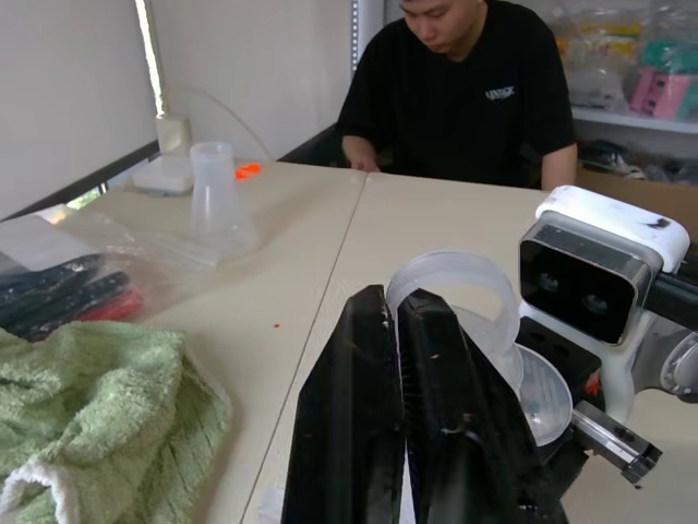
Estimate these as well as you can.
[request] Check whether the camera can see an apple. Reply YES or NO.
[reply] NO
